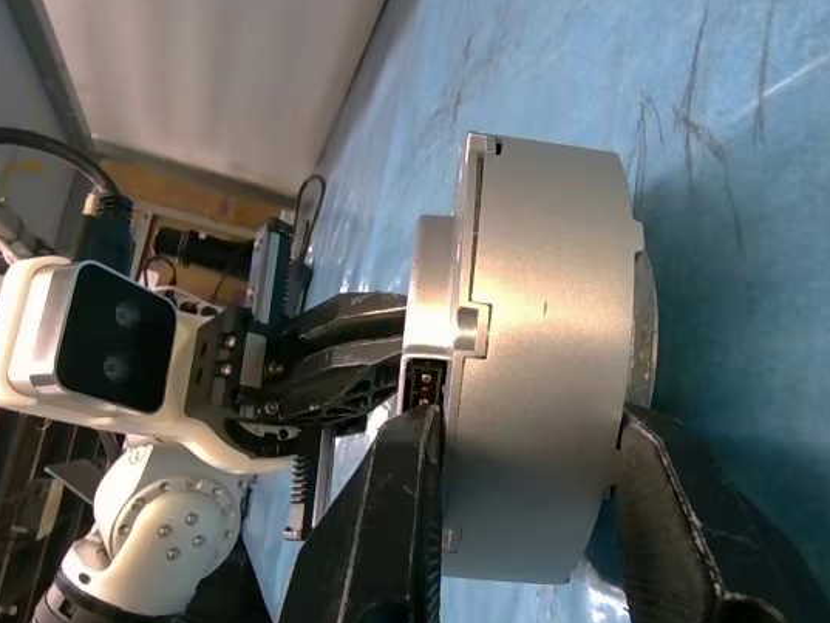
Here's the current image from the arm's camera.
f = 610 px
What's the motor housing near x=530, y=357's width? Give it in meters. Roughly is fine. About 0.04 m.
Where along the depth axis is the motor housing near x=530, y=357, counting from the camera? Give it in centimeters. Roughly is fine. About 9 cm.
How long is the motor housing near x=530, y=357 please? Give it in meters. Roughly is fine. About 0.08 m.
